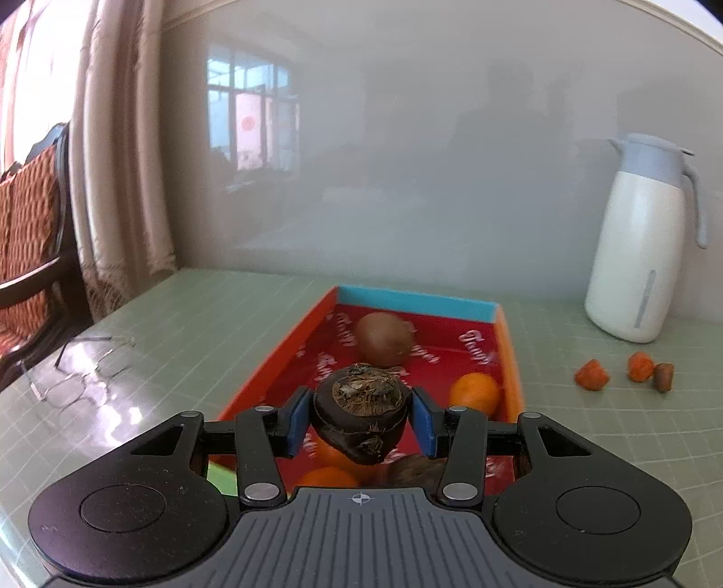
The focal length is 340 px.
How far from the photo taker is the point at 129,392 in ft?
0.841

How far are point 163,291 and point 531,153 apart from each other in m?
0.586

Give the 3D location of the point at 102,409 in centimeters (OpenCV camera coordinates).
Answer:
(-23.4, 8.7, 23.1)

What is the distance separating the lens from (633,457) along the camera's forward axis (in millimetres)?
186

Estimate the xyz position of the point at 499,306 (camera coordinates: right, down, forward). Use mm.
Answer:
(128, -6, 296)

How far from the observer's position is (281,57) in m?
0.415

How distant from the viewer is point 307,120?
454 millimetres

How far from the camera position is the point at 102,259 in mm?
479

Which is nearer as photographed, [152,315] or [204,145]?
[152,315]

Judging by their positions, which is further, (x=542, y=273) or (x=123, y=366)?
(x=542, y=273)

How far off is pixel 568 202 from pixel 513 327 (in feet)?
0.693

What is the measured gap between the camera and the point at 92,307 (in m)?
0.522

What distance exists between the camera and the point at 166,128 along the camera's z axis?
1.669 ft

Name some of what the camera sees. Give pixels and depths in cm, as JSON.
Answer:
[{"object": "red tray", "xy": [288, 357], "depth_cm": 25.0}, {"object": "orange", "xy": [474, 394], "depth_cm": 22.7}, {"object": "green gridded tabletop", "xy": [225, 317], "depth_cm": 39.6}, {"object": "brown kiwi", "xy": [384, 339], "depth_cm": 29.0}, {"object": "white jug", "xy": [641, 244], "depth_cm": 29.0}]

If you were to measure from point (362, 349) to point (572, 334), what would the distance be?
10.44 inches

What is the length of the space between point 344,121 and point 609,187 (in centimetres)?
40.6

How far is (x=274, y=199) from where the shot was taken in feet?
1.707
